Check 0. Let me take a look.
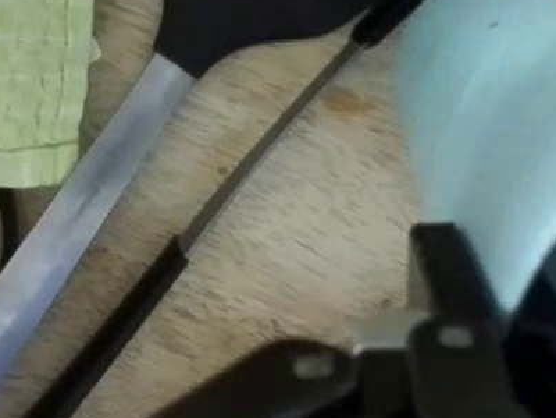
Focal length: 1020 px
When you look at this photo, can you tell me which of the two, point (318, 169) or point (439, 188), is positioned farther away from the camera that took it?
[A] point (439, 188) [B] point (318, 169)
[B] point (318, 169)
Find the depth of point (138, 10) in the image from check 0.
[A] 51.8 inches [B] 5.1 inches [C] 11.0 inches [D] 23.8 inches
[C] 11.0 inches
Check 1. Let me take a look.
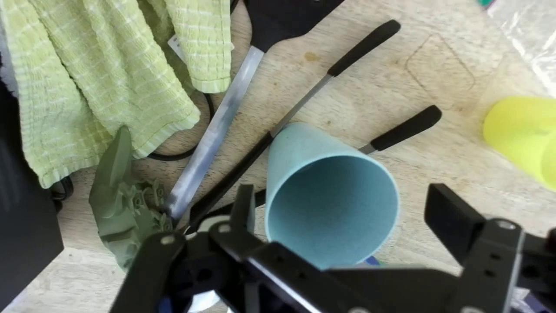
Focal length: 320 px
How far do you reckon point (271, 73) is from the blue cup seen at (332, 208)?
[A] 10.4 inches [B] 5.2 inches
[B] 5.2 inches
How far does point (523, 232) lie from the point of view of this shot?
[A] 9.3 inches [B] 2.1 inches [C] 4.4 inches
[C] 4.4 inches
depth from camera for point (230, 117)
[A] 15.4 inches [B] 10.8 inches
[B] 10.8 inches
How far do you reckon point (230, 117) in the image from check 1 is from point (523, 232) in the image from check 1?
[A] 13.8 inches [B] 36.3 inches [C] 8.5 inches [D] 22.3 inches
[C] 8.5 inches
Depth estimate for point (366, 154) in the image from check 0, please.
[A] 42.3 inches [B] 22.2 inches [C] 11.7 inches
[C] 11.7 inches
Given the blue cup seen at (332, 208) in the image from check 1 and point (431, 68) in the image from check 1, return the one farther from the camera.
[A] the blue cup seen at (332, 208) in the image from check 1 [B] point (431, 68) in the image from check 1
[B] point (431, 68) in the image from check 1
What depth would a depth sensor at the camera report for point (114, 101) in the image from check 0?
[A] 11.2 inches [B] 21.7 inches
[A] 11.2 inches
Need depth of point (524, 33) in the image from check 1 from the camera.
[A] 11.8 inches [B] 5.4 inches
[A] 11.8 inches
